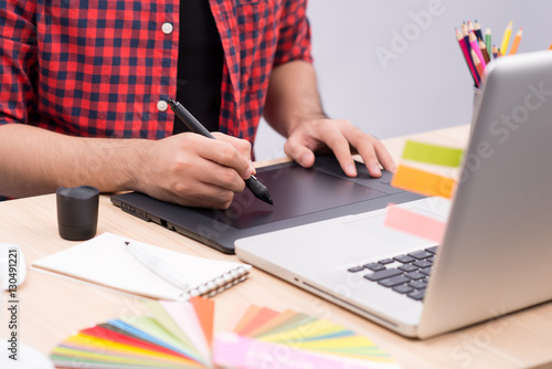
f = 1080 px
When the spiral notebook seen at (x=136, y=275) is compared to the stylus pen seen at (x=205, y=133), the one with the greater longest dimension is the spiral notebook.
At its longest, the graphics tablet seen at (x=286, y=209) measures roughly 33.5 centimeters.
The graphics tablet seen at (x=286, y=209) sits 121.0 centimeters from the camera.
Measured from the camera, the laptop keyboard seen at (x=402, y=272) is 100.7 centimeters away.
